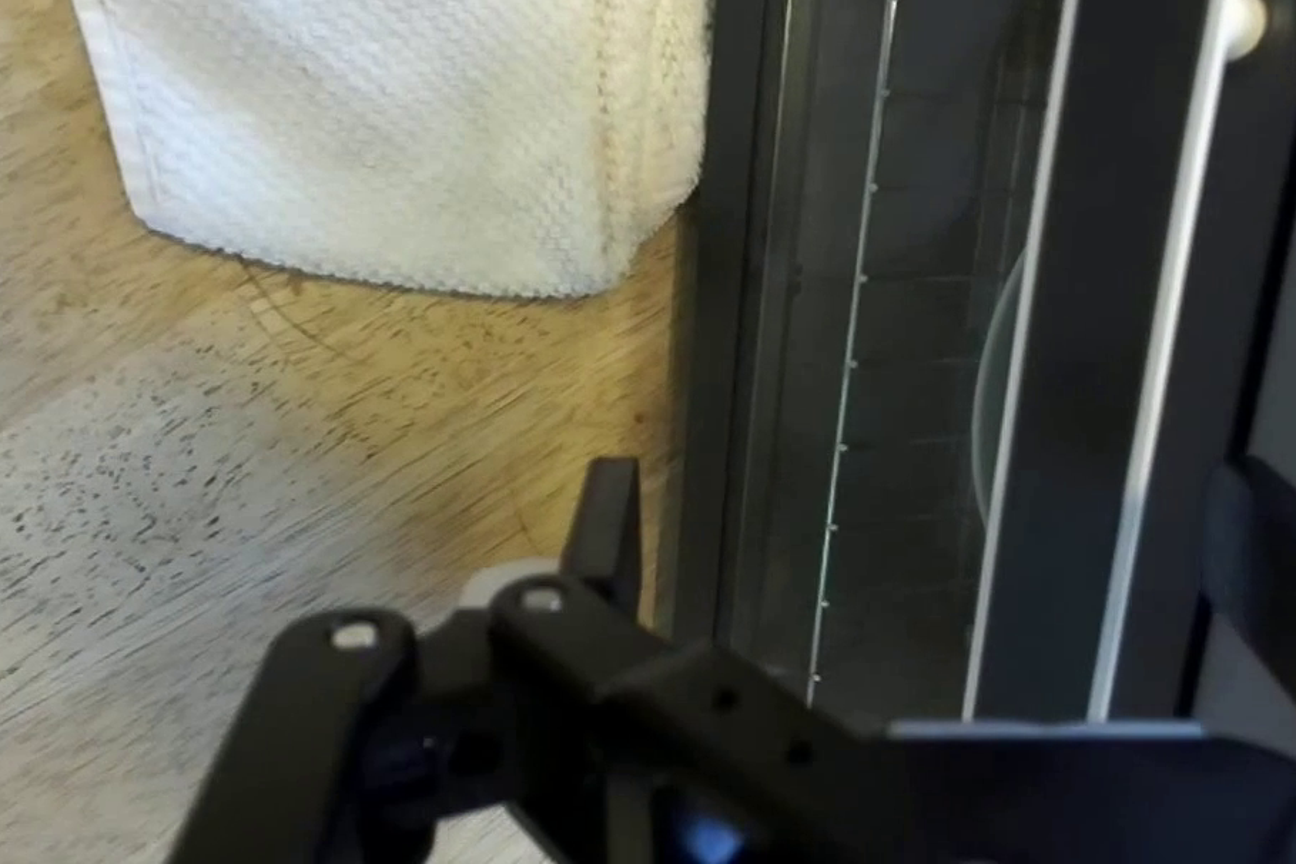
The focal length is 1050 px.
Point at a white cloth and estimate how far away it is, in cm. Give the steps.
Position in the image: (395, 13)
Endpoints: (93, 66), (706, 66)
Size in the image = 706 - 93 = 613 px
Actual size: about 16.2 cm
Depth = focal length * actual size / size in the image = 1050 * 16.2 / 613 = 27.7 cm
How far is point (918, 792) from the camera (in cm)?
8.0
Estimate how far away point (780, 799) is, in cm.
7.9
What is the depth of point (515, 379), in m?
0.34
